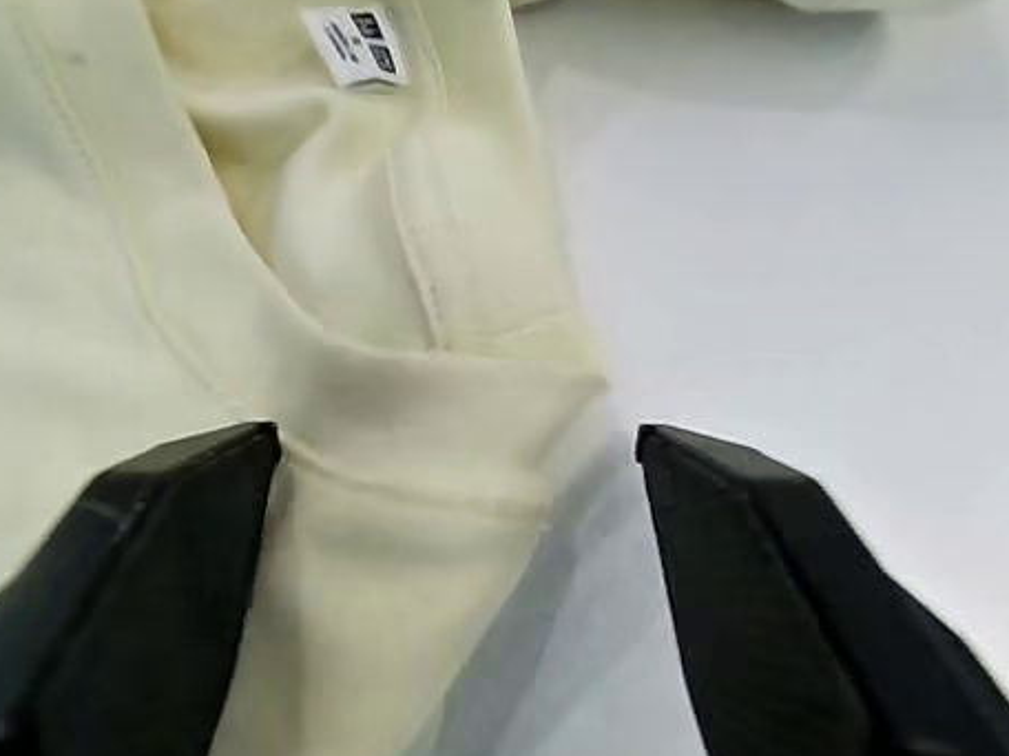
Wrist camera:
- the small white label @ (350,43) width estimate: 1.6 centimeters
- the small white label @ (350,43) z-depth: 13.1 centimeters
